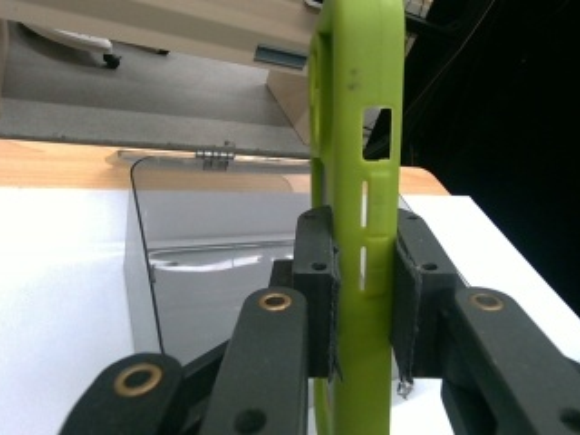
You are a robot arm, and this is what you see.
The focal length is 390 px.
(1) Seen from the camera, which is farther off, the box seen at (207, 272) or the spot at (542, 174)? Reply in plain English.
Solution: The spot at (542, 174) is the farther one.
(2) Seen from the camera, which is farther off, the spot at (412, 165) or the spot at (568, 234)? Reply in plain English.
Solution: The spot at (412, 165) is the farther one.
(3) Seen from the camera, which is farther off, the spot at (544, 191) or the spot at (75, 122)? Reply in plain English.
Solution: The spot at (75, 122) is the farther one.
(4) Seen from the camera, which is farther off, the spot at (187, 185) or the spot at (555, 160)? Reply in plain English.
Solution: The spot at (555, 160) is the farther one.
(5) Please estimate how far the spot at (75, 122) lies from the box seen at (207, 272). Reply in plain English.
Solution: Roughly 1.34 m.
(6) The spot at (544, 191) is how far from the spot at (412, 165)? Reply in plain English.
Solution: Looks like 0.52 m.
